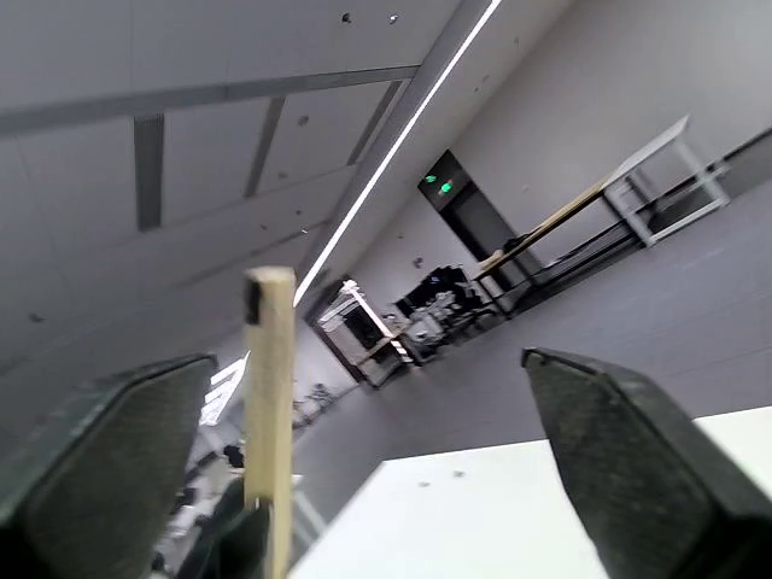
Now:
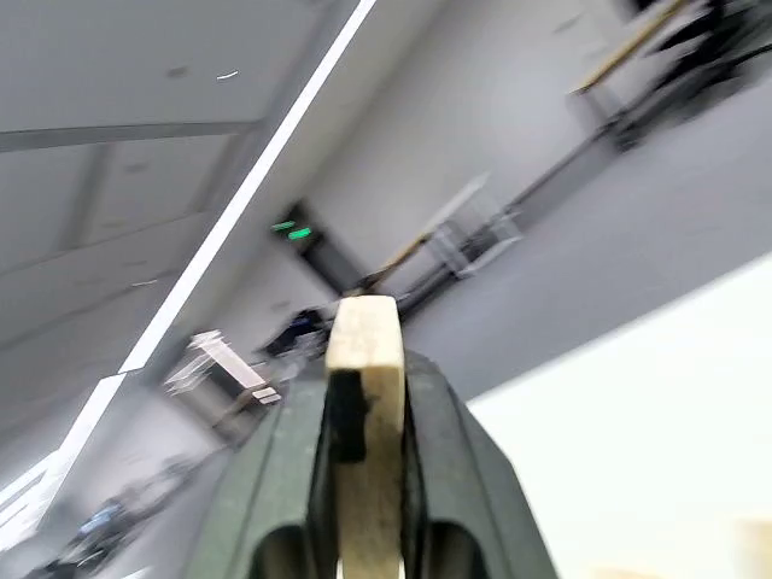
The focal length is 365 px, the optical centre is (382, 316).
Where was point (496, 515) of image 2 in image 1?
on the gripper
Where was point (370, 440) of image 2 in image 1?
moved
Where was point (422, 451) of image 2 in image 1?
on the gripper
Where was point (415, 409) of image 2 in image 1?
on the gripper
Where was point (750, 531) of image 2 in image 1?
out of view
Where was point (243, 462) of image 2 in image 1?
on the gripper
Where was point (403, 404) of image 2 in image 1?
on the gripper
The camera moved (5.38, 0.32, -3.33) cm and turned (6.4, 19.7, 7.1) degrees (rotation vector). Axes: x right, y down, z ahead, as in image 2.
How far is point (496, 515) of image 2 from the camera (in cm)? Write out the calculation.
Same point in image 1: it moves with the camera, so can't triangulate
Depth ≈ 5.7 cm
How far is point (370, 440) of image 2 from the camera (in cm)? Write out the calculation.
Same point in image 1: it moved, so can't triangulate
Depth ≈ 7.0 cm
